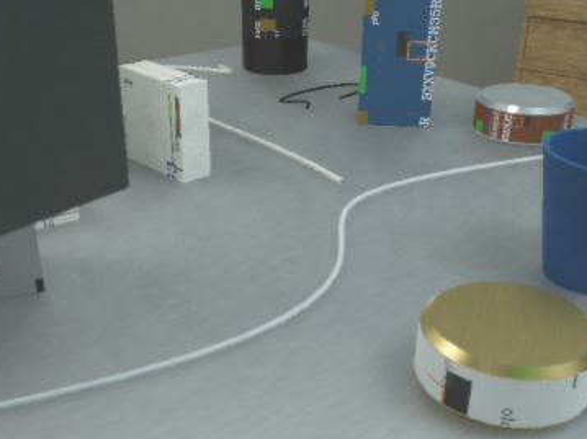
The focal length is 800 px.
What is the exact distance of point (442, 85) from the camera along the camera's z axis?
2.920 feet

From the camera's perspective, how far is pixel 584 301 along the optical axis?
471 mm

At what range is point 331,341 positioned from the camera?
0.426 m

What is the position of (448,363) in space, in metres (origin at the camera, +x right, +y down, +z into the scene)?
(0.070, 0.065, 0.362)

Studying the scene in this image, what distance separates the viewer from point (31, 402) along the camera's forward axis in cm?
37.1

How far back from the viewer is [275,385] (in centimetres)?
38.9

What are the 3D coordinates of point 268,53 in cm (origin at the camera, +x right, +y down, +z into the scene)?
(-2.8, -18.5, 91.3)

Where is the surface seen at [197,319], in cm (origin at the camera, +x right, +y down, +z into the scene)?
(-5.4, 5.6, 44.5)

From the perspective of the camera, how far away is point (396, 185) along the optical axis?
24.53 inches

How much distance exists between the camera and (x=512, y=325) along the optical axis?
1.244 feet

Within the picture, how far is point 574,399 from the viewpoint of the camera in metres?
0.359

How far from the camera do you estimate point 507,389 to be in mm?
350

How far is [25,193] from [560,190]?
0.994 ft
